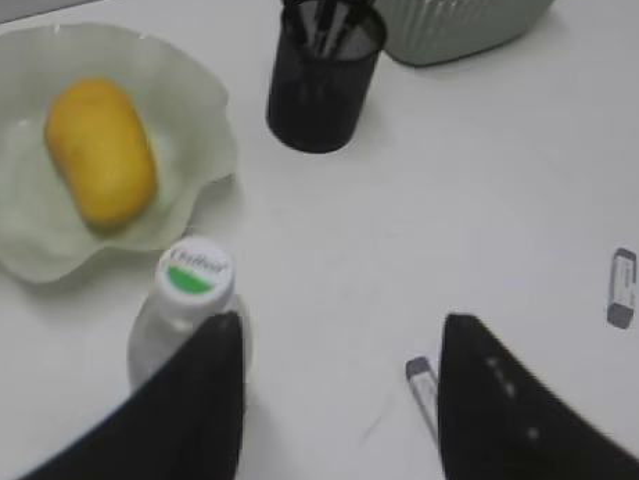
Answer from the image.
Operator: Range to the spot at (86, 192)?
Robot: around 17.6 inches
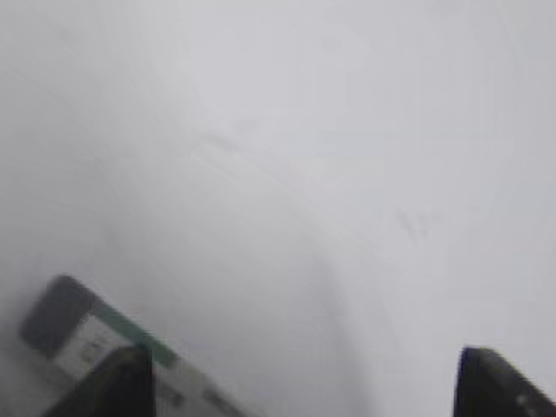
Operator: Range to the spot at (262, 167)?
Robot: around 6.8 inches
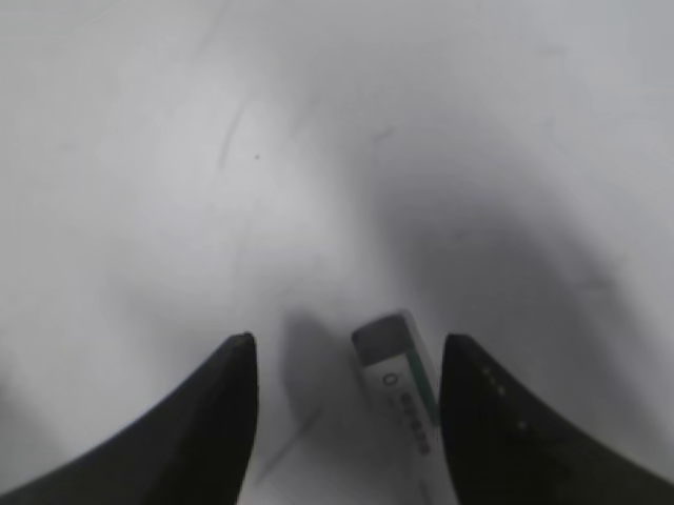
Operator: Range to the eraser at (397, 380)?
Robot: around 5.5 inches
